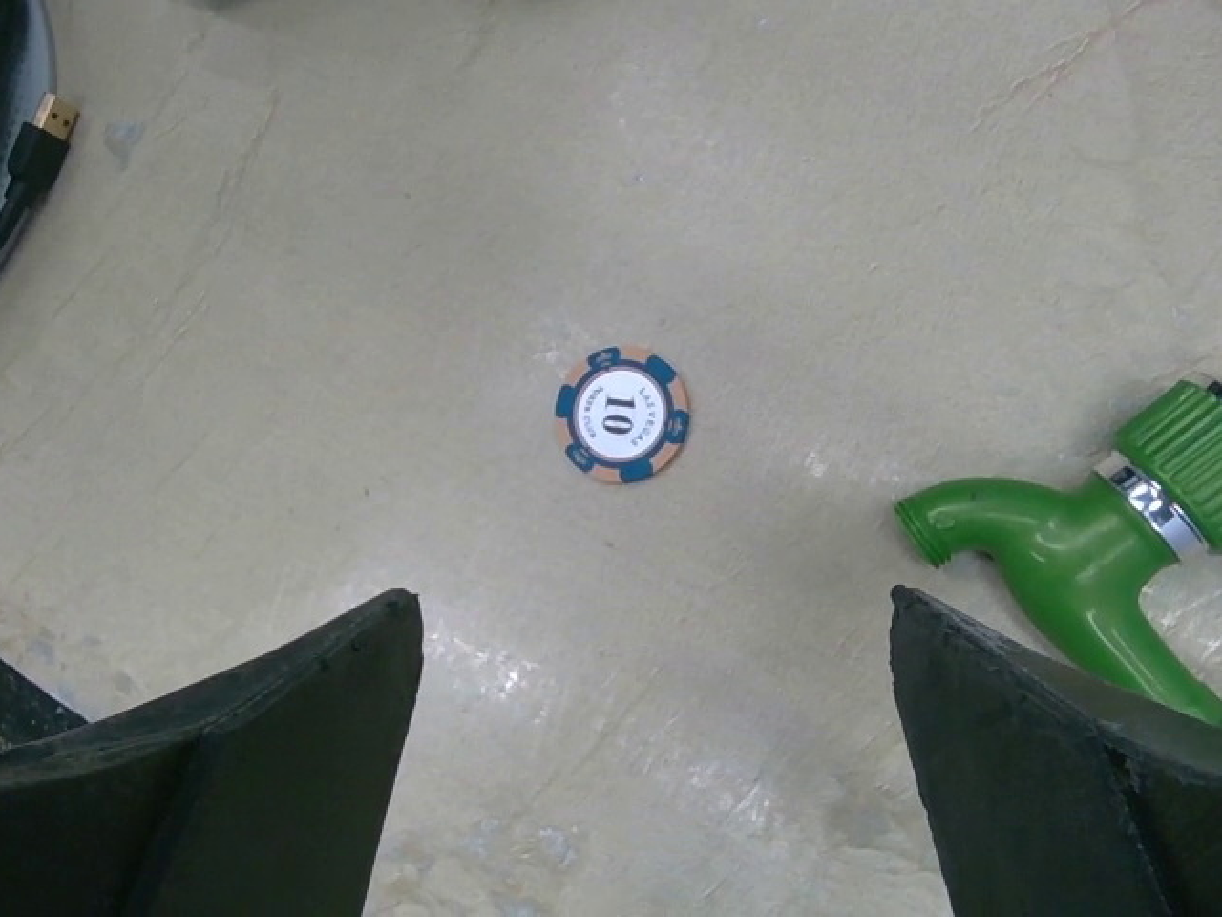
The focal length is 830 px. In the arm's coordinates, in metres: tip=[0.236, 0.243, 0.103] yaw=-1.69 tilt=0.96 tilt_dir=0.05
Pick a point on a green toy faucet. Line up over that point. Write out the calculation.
Green toy faucet: pixel (1116, 543)
Going straight down, the gripper lands at: (728, 601)
Offset right in the picture ~ 0.095 m
Offset up in the picture ~ 0.014 m
Picture right, in the arm's axes = (cos(yaw), sin(yaw)) = (cos(-1.69), sin(-1.69)) = (-0.119, -0.993)
Picture up, in the arm's axes = (-sin(yaw), cos(yaw)) = (0.993, -0.119)
Move = offset right * picture right + offset up * picture up = 0.095 * (-0.119, -0.993) + 0.014 * (0.993, -0.119) = (0.003, -0.096) m
Goal = tip + move = (0.236, 0.243) + (0.003, -0.096) = (0.239, 0.147) m
Length of the move = sqrt(0.003**2 + (-0.096)**2) = 0.096 m
Lined up already (within 0.02 m)? 0.096 >= 0.02, so no
